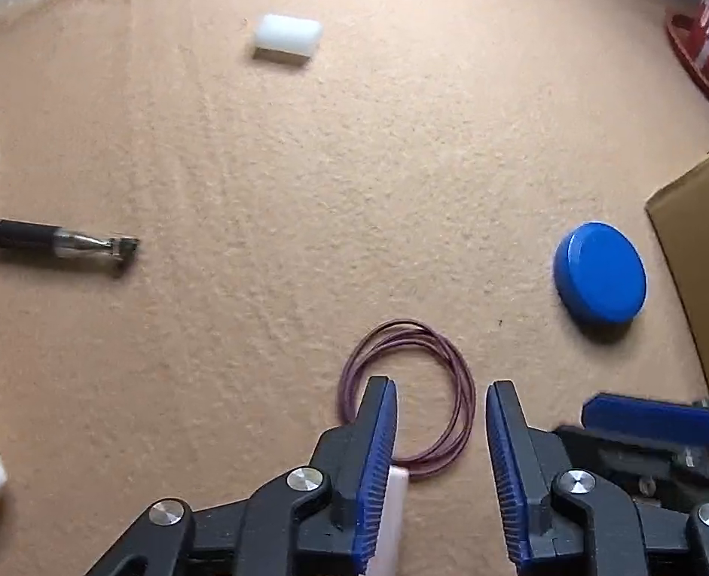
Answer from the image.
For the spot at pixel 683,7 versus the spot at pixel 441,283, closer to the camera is the spot at pixel 441,283.
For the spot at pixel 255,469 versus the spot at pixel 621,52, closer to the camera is the spot at pixel 255,469.
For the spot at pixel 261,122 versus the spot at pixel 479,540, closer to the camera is the spot at pixel 479,540.
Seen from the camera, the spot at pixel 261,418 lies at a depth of 16.0 cm.
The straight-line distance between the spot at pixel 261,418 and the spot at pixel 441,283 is 9.1 cm.
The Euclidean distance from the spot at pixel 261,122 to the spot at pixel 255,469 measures 14.4 cm.
